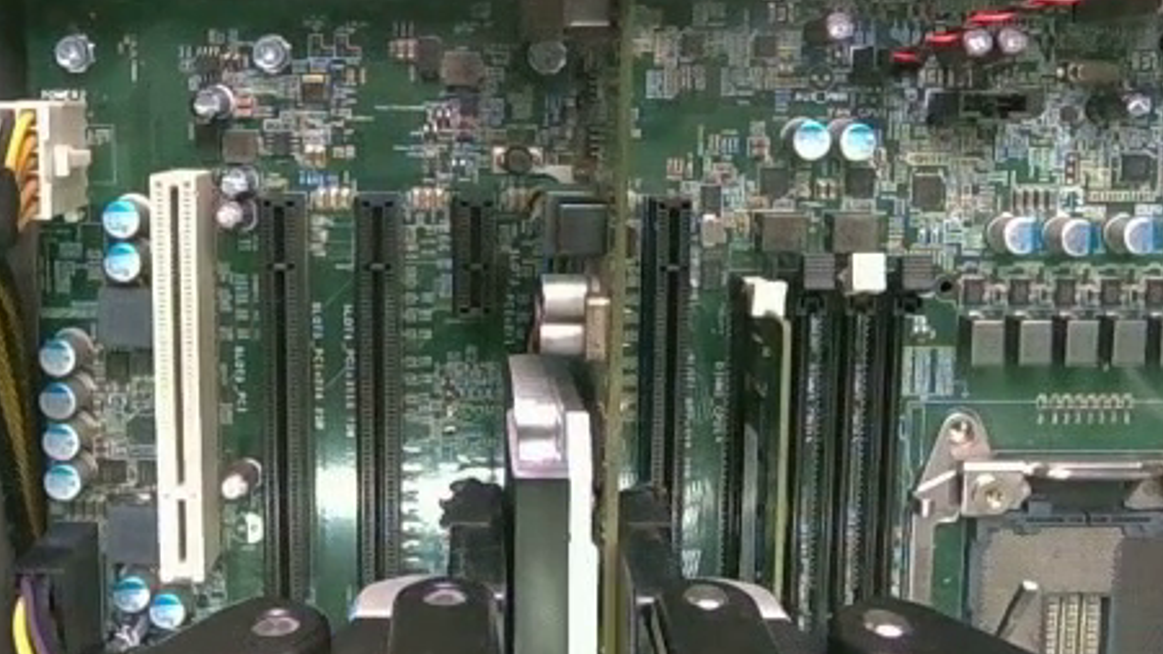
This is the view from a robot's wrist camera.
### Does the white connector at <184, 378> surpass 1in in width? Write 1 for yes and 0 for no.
0

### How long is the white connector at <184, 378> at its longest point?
3.4in

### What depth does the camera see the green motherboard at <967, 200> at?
8.7in

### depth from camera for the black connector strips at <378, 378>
8.7in

